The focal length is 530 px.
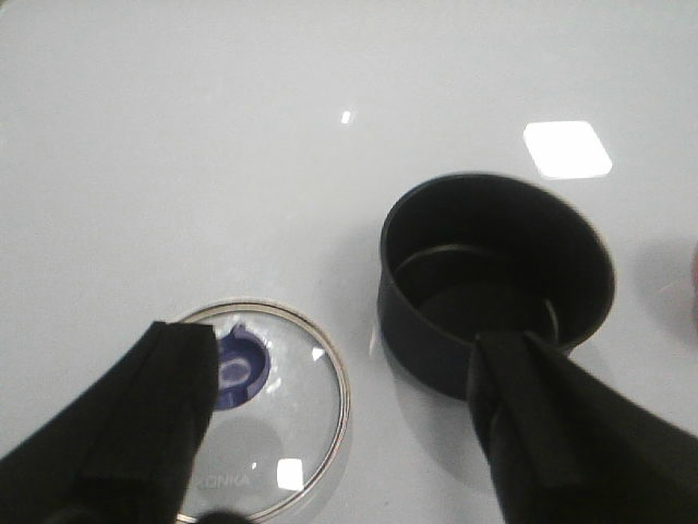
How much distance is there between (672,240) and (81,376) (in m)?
0.54

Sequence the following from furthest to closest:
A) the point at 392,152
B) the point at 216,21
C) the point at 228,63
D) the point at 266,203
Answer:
the point at 216,21, the point at 228,63, the point at 392,152, the point at 266,203

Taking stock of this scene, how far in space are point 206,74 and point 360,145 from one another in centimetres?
22.9

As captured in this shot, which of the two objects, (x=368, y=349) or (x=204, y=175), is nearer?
(x=368, y=349)

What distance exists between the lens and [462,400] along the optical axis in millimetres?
401

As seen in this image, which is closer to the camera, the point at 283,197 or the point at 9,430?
the point at 9,430

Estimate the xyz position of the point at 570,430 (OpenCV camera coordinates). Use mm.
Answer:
(34, 30, 84)

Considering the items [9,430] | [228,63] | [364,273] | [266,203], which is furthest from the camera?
[228,63]

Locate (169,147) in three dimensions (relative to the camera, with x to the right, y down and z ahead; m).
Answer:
(-0.196, -0.098, 0.584)

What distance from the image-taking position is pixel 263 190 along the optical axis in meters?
0.55

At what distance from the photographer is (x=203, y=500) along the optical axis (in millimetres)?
355

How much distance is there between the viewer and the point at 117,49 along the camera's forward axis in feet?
2.30

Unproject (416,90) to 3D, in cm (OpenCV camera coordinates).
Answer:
(8.4, -18.7, 68.0)

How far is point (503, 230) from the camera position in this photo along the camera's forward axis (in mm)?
471

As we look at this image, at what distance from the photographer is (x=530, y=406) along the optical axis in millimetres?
91

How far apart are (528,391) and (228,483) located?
0.32 meters

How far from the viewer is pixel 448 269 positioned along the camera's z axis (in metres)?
0.49

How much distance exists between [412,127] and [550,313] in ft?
0.92

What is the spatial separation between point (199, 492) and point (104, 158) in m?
0.36

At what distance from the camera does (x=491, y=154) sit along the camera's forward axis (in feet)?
1.99

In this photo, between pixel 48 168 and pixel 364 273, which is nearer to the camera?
pixel 364 273

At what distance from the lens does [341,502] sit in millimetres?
358

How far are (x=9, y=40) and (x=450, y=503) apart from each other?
751mm
